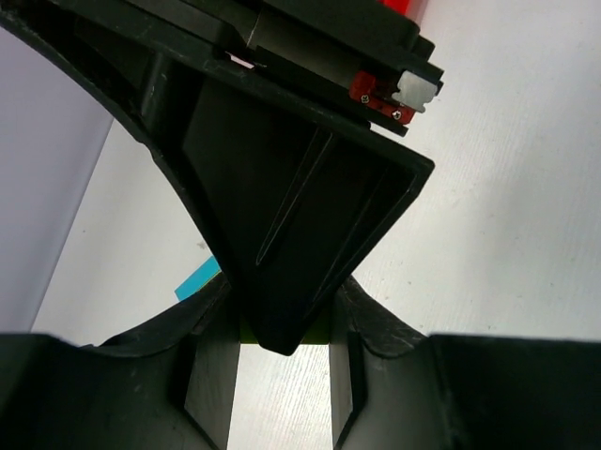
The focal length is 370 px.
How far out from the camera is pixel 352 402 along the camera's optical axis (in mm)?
69

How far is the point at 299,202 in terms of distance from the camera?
9.6 cm

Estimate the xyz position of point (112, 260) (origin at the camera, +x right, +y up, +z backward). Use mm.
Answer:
(-258, -41, -510)

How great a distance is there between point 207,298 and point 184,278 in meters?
0.36

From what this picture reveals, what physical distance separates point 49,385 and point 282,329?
8.5 cm

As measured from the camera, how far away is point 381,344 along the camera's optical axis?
0.234 ft

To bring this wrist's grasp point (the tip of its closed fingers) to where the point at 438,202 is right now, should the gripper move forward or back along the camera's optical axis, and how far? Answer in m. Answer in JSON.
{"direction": "forward", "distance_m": 0.192}

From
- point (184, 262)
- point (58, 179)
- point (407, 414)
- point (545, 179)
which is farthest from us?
point (58, 179)

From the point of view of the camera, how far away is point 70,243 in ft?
1.83

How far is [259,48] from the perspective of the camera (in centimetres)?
7.8

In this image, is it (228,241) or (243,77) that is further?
(228,241)

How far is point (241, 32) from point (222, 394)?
9.3 cm

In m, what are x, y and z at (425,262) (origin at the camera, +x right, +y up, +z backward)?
(0.118, -0.028, -0.336)

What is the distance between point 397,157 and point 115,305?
0.50 meters

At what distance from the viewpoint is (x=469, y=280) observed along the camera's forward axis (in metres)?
0.32

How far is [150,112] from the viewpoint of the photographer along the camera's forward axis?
8.0cm

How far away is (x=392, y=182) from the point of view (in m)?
0.09

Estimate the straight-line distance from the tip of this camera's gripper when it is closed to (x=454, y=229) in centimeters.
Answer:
23.5

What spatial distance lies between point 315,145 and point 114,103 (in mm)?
45

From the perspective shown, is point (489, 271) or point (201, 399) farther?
point (489, 271)

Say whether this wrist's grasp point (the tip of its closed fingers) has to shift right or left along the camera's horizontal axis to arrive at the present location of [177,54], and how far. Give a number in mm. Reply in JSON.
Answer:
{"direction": "left", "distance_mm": 18}

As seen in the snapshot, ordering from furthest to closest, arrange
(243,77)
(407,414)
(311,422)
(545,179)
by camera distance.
(311,422), (545,179), (243,77), (407,414)

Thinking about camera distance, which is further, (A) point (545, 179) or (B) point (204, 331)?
(A) point (545, 179)

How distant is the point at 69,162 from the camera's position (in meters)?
0.57

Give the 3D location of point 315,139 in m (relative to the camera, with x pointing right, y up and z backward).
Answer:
(0.004, 0.022, -0.088)

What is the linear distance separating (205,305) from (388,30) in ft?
0.26

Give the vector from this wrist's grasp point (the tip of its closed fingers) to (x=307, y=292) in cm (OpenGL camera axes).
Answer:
(0.9, -0.2, 3.8)
